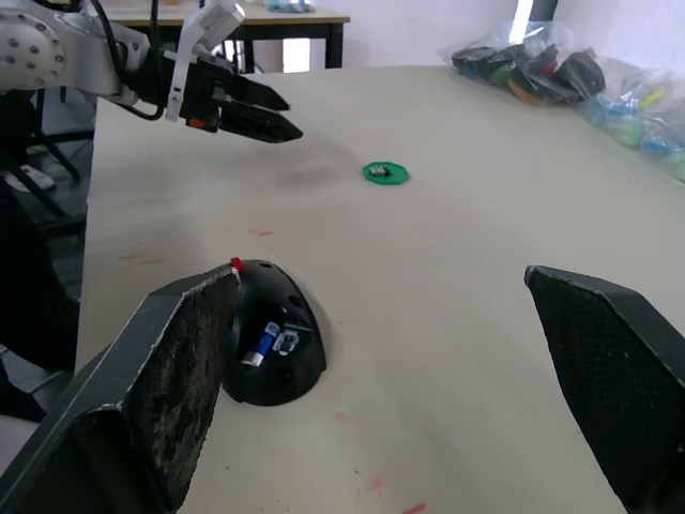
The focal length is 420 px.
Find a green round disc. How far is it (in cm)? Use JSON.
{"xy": [386, 174], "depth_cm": 43.1}
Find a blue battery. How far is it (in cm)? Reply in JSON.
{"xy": [258, 352], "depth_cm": 21.4}
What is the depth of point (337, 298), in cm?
28.3
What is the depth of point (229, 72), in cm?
35.3
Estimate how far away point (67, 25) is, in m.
0.306
